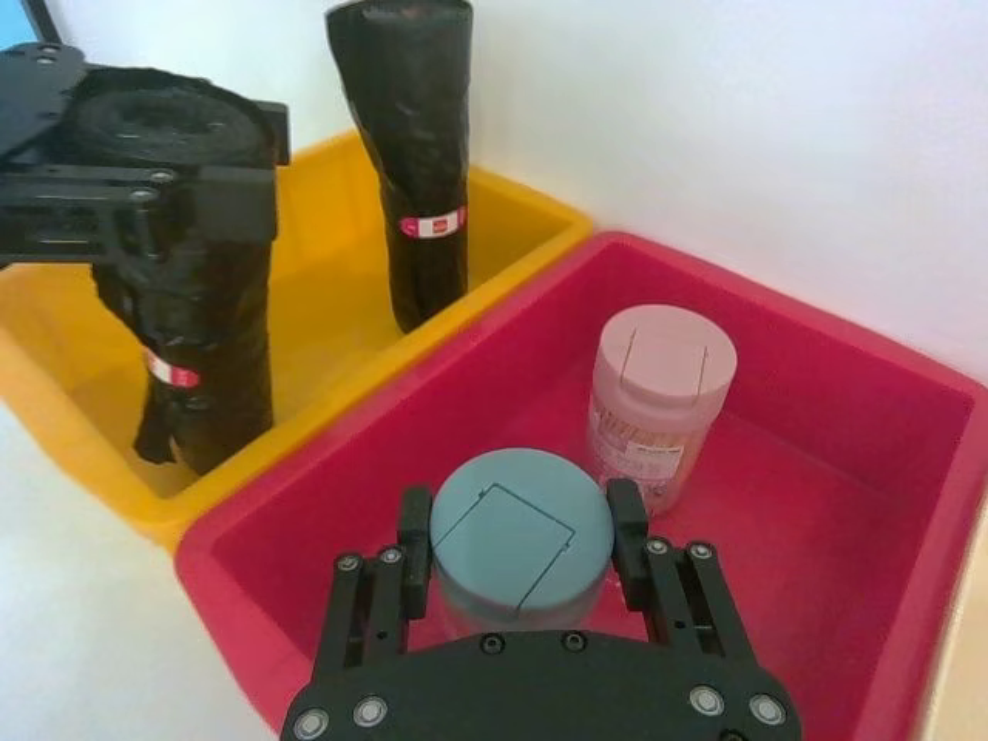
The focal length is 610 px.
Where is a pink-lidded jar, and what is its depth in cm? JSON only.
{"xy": [667, 362], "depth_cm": 20.7}
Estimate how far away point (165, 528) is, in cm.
17.4
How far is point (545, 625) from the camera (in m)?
0.14
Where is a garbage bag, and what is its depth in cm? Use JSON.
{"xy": [399, 50], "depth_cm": 21.9}
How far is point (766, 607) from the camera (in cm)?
22.5
